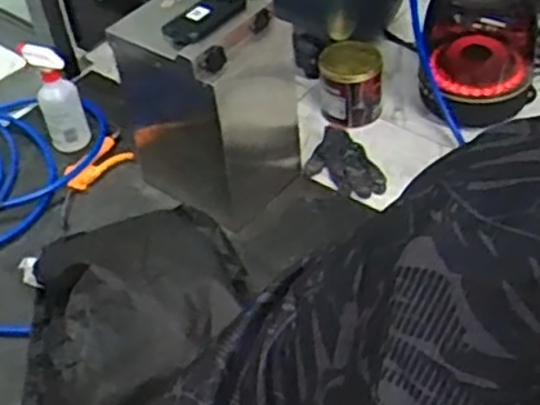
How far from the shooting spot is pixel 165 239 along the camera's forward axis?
1.089 metres

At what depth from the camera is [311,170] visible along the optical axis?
4.591ft

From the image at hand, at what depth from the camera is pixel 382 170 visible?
1380 mm

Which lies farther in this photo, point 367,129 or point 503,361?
point 367,129

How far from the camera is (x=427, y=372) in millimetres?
238

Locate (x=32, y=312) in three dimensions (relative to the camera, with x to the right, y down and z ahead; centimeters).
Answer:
(-35.9, 16.7, 119.7)

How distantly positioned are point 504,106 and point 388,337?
128.1 centimetres

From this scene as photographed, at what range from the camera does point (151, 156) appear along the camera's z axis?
1.396 meters

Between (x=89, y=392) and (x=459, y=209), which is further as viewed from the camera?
(x=89, y=392)

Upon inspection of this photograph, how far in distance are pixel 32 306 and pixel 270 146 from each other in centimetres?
49.9

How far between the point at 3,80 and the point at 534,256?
5.293ft

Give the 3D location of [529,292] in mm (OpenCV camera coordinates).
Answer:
(73, 25, 224)

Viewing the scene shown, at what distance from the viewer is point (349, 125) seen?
1.468 metres

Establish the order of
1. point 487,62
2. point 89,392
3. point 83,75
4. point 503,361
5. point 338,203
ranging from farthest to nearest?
1. point 83,75
2. point 487,62
3. point 338,203
4. point 89,392
5. point 503,361

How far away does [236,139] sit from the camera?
4.823 ft

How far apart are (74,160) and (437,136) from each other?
2.197ft

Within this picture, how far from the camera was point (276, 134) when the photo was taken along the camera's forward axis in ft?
4.773

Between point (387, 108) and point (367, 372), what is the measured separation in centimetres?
125.9

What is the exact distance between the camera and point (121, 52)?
1193 mm

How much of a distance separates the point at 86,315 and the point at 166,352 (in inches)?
4.39

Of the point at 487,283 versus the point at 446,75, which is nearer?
the point at 487,283

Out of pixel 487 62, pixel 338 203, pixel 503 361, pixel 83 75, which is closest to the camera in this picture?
pixel 503 361

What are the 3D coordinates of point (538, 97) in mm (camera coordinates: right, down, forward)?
(511, -201, 1503)
